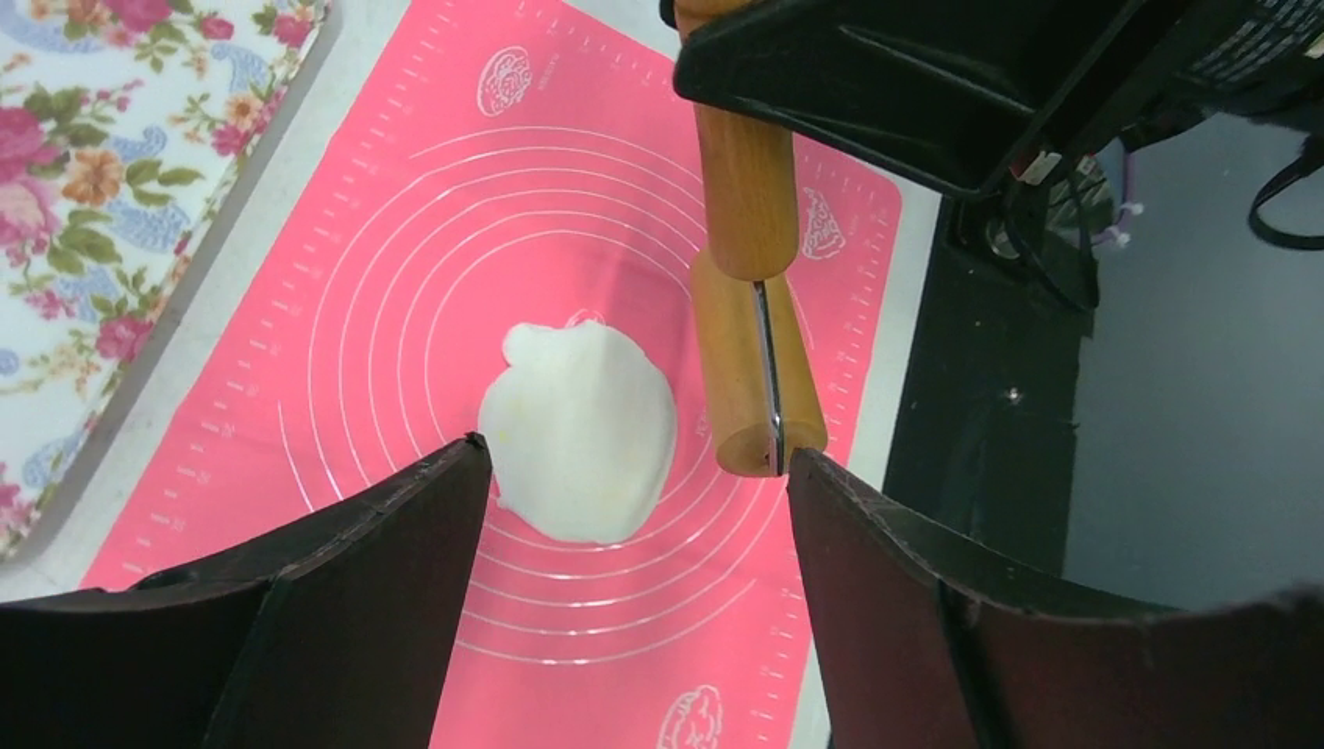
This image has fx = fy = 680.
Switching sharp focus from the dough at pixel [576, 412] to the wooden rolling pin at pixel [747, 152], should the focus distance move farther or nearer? Nearer.
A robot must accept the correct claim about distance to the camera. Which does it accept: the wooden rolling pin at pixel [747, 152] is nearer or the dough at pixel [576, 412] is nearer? The wooden rolling pin is nearer.
